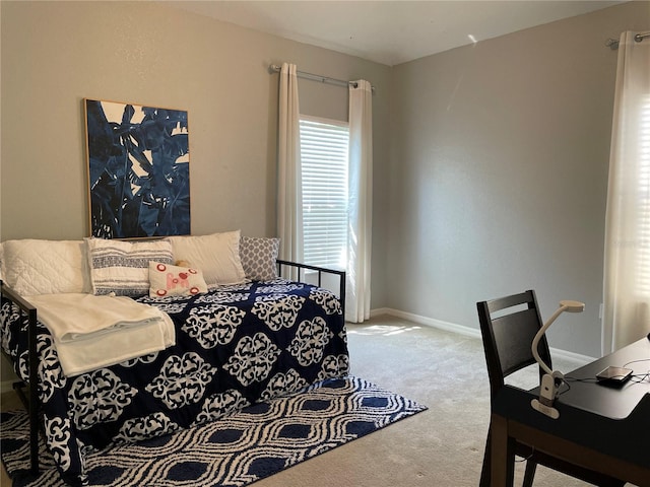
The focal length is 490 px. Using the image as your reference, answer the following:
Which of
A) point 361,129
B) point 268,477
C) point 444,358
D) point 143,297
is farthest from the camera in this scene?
point 361,129

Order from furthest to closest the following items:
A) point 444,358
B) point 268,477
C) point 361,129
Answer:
point 361,129, point 444,358, point 268,477

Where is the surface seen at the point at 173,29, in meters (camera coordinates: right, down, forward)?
(-1.01, -1.42, 3.27)

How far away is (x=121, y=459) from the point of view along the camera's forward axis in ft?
7.01

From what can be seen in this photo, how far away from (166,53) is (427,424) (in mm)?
2804

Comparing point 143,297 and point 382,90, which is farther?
point 382,90

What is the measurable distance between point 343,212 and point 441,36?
1634 mm

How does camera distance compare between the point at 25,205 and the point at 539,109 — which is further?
the point at 539,109

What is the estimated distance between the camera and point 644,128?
2.99 m

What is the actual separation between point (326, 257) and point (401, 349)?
107 centimetres

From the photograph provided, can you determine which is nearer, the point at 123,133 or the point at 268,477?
the point at 268,477

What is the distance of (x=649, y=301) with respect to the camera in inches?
120

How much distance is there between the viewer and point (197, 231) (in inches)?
138

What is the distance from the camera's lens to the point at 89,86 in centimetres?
299

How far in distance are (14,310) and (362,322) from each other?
281 centimetres

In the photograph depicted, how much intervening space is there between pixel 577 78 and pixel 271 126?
220 centimetres

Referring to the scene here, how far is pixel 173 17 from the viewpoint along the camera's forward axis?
3.26 meters

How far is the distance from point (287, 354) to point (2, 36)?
236cm

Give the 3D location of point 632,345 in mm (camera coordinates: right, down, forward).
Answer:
(1087, 361, 1739)

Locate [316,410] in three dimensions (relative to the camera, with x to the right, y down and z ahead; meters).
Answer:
(-0.05, 0.90, 2.64)

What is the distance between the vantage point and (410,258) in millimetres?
4590

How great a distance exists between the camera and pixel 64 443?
1901 millimetres

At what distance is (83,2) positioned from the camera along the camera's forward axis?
2928 mm
